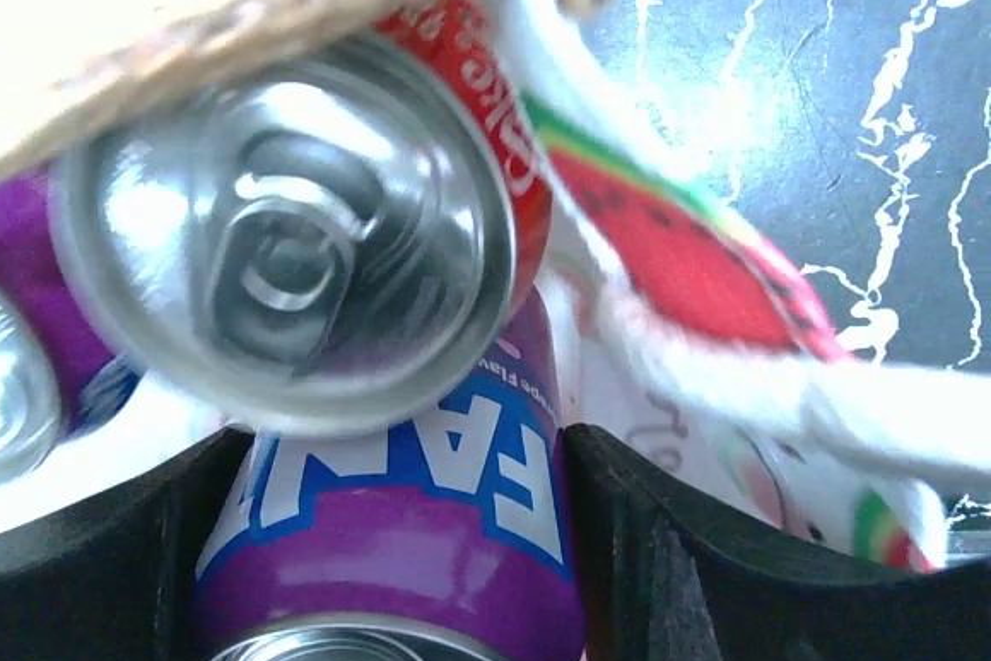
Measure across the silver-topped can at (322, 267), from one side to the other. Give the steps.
True size ≈ 4.6 cm
Opposite edges: (242, 84), (390, 424)
Apparent size = sqrt((390 - 242)^2 + (424 - 84)^2) = 371 px
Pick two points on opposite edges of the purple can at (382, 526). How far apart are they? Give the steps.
True size ≈ 4.5 cm
Opposite edges: (218, 525), (566, 529)
Apparent size = sqrt((566 - 218)^2 + (529 - 525)^2) = 348 px
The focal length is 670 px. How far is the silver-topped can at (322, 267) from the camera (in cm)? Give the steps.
Depth = focal length * true size / apparent size = 670 * 4.6 / 371 = 8.3 cm
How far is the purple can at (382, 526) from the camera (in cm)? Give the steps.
Depth = focal length * true size / apparent size = 670 * 4.5 / 348 = 8.7 cm
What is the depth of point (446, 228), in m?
0.077
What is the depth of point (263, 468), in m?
0.093
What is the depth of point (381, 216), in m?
0.077
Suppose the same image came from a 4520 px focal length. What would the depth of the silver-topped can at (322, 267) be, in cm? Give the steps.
Depth = focal length * true size / apparent size = 4520 * 4.6 / 371 = 56.0 cm
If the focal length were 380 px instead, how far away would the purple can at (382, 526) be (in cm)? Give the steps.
Depth = focal length * true size / apparent size = 380 * 4.5 / 348 = 4.9 cm
